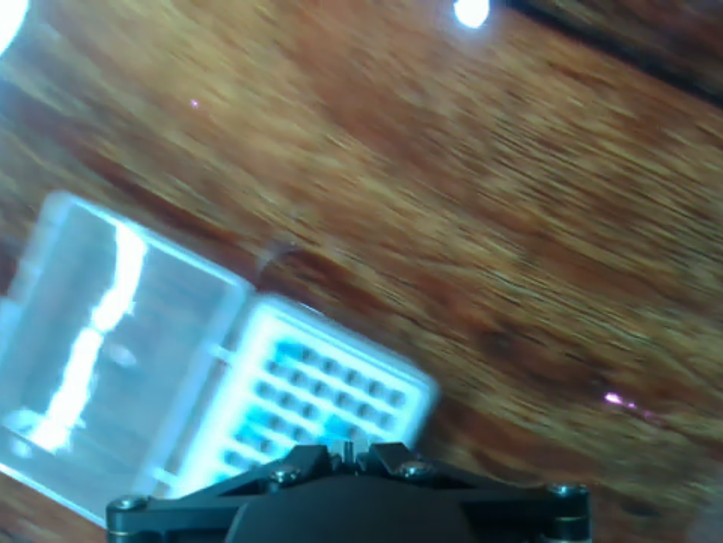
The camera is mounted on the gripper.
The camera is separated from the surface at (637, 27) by 34.6cm.
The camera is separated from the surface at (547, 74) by 34.4cm.
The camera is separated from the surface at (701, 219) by 35.6cm.
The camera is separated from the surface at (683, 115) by 35.1cm.
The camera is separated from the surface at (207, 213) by 33.7cm.
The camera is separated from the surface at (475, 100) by 34.2cm.
